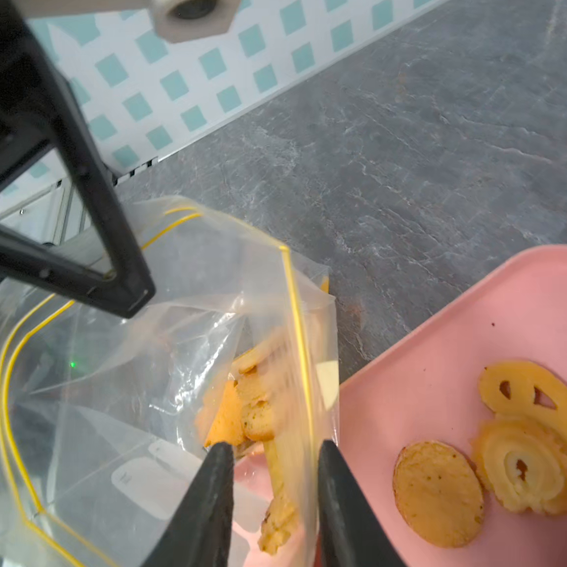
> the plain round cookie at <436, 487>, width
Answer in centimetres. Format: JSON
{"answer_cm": 4.1}
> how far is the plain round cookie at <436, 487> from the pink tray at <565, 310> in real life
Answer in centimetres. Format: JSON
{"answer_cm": 11.9}
